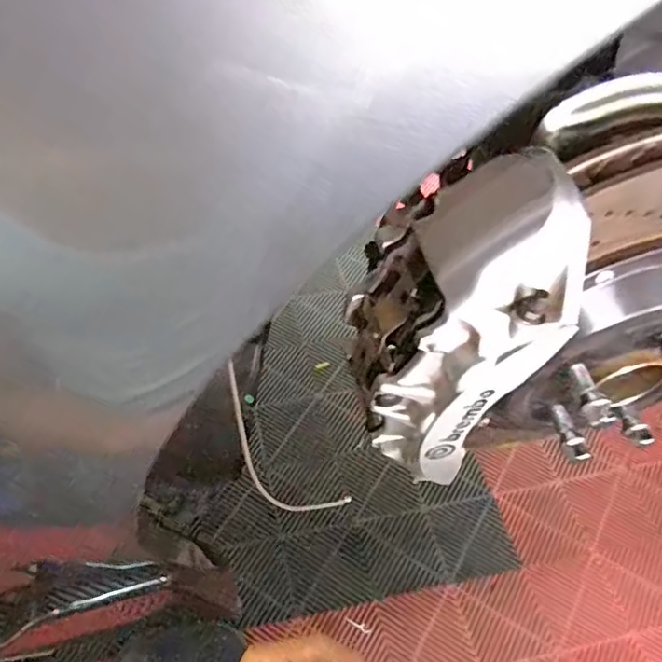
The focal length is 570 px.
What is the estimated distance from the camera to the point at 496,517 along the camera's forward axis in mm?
1502

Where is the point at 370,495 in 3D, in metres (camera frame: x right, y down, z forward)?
(0.099, 0.426, 1.468)

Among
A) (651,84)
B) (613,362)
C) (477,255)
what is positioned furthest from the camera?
(613,362)

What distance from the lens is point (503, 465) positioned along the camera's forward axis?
1.561 meters

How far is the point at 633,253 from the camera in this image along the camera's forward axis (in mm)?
400

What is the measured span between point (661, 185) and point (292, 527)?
1.253 meters

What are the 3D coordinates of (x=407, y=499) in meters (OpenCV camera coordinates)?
(0.193, 0.433, 1.467)

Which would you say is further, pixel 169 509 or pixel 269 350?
pixel 269 350

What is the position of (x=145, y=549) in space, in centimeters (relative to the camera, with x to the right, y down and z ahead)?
(-46.1, 54.6, 137.0)

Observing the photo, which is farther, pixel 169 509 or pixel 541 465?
pixel 541 465

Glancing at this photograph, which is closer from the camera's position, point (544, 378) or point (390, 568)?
point (544, 378)

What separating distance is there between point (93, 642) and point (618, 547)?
50.19 inches

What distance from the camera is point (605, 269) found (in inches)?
15.74

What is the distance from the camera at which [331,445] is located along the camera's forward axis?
156.3 centimetres

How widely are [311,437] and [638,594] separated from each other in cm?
87.4

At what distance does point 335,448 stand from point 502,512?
461mm

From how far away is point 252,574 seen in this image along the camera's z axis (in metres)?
1.385

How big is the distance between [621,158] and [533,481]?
4.377 ft

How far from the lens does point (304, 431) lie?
1.587 meters

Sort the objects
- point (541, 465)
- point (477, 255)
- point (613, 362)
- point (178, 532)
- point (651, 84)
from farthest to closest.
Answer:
point (541, 465)
point (178, 532)
point (613, 362)
point (651, 84)
point (477, 255)

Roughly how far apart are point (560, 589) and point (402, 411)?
1230 mm

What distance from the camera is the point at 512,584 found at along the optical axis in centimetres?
141.8

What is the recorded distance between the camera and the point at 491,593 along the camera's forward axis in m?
1.400
